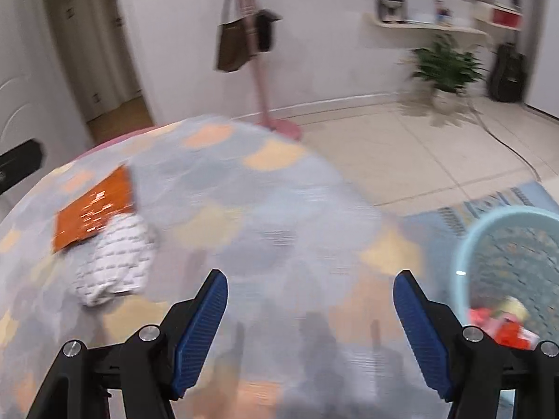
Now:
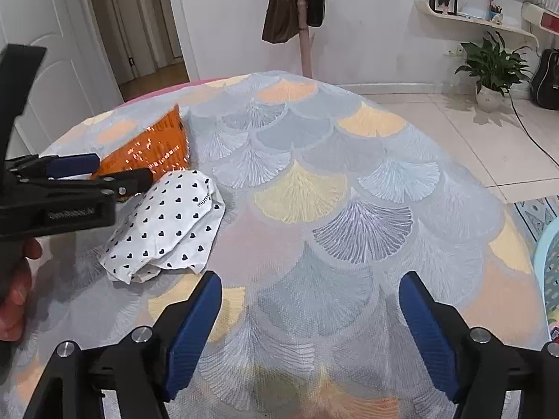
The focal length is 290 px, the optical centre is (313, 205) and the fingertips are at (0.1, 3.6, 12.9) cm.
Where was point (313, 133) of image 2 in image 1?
[226, 172]
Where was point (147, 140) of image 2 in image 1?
[101, 190]
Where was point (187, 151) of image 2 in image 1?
[131, 197]
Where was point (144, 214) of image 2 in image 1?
[98, 252]
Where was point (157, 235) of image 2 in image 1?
[108, 268]
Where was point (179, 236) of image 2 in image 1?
[124, 267]
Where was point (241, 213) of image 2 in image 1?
[169, 245]
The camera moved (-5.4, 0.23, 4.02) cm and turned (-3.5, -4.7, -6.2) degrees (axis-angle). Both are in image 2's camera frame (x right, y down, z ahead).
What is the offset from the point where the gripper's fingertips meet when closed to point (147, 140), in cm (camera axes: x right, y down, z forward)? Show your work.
Same point in image 1: (101, 190)
Lens distortion: significant, but it mostly cancels in the depth
With the camera's turn undone = (101, 190) rotated by (3.5, 4.7, 6.2) degrees = (138, 153)
Parallax in y = 153 - 140 = 13 px
Pixels from centre = 153 - 205 = -52 px
Depth = (focal length · move down - pixels from centre · move ahead) / parallax = (290 · 0.23 - (-52) · 4.02) / 13 = (66.7 - (-209.04)) / 13 = 275.74 / 13 = 21.2 cm
Right of the camera ≈ -14.0 cm
Down from the camera ≈ -5.5 cm
From the fingertips = (right, down, depth) - fingertips = (-14.0, -5.5, 21.2) - (0.1, 3.6, 12.9) = (-14.1, -9.1, 8.3) cm
Between the fingers? no
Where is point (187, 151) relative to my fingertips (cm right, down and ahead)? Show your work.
Same point in image 1: (131, 197)
Lens distortion: too large to triangulate
Depth by eye ≈ 20.9 cm
Right of the camera ≈ -9.9 cm
Down from the camera ≈ -4.2 cm
From the fingertips = (right, down, depth) - fingertips = (-9.9, -4.2, 20.9) - (0.1, 3.6, 12.9) = (-10.0, -7.8, 8.0) cm
Between the fingers? no
